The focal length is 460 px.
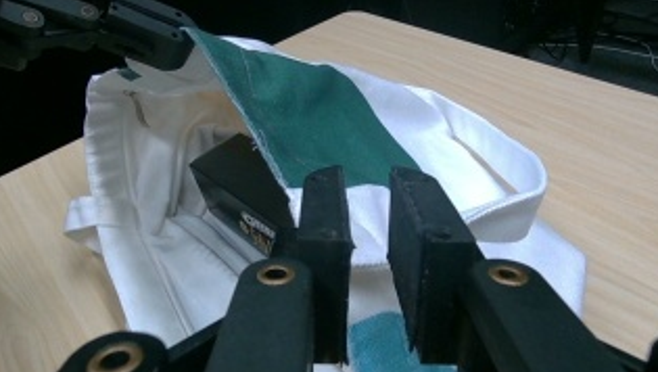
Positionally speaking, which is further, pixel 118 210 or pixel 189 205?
pixel 189 205

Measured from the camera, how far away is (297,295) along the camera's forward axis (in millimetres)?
65

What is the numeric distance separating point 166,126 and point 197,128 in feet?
0.080

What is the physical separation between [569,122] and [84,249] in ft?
1.401

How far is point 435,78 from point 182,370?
47.0 cm

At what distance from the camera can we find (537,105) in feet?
1.425

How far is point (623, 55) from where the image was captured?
1.681 m

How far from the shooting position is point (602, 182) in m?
0.351

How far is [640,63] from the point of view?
5.343 ft

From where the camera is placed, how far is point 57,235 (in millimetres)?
369

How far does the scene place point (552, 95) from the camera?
445 millimetres

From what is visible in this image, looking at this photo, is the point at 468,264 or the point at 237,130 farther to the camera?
the point at 237,130

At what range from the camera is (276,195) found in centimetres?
29.4

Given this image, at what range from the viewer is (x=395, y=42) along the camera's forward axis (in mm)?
566

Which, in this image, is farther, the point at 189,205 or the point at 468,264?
the point at 189,205

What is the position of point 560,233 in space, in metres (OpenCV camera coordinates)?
(0.162, 0.033, 0.318)

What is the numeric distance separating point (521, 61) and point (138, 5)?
424 mm

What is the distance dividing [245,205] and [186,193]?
0.090 m

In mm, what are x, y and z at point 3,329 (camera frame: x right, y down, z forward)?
(-221, 97, 307)

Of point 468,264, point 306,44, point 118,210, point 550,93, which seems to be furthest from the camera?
point 306,44

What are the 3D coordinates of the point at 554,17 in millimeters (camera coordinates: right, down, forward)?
(906, -676, 1801)

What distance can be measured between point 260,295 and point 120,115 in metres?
0.325

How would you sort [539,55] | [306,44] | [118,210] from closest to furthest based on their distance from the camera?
[118,210] → [306,44] → [539,55]
